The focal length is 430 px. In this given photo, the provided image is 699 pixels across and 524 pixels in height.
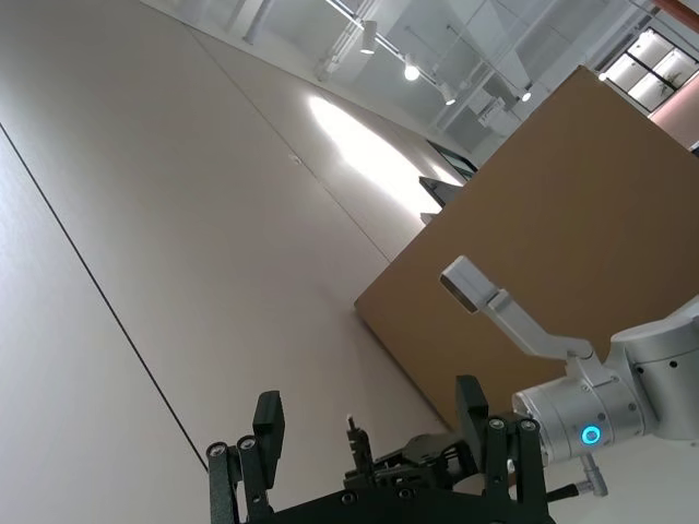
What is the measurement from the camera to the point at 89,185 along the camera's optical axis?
82.4cm

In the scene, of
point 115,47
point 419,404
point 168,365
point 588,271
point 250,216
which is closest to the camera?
point 168,365

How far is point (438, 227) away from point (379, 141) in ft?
5.973

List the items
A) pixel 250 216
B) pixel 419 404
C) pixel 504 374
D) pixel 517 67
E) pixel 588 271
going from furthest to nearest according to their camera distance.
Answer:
pixel 517 67 > pixel 250 216 > pixel 419 404 > pixel 504 374 > pixel 588 271

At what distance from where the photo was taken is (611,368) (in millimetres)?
328

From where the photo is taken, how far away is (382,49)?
120.11 inches

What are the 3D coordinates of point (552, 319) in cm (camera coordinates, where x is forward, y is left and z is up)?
(85.1, -39.9, -12.6)

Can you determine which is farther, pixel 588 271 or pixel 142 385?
pixel 588 271

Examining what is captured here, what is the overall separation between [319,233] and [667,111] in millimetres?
4908

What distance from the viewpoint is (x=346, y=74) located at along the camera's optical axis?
282.4 centimetres

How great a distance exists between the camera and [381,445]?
84.4cm

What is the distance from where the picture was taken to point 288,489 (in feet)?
2.130

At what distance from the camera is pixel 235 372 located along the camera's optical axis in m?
0.739

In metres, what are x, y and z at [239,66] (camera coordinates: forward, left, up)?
(1.948, 0.508, 0.866)

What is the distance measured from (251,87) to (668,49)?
17.479 feet

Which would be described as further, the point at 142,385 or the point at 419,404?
the point at 419,404

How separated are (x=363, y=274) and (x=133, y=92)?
32.75 inches

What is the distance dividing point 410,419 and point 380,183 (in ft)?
4.217

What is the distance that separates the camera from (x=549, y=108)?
2.775 feet

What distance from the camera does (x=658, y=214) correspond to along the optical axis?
2.504 ft

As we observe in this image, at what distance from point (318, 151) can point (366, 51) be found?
1.335 m

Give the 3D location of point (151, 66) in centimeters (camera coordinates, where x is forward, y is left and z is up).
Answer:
(138.2, 64.8, 61.7)

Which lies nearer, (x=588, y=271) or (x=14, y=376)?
(x=14, y=376)
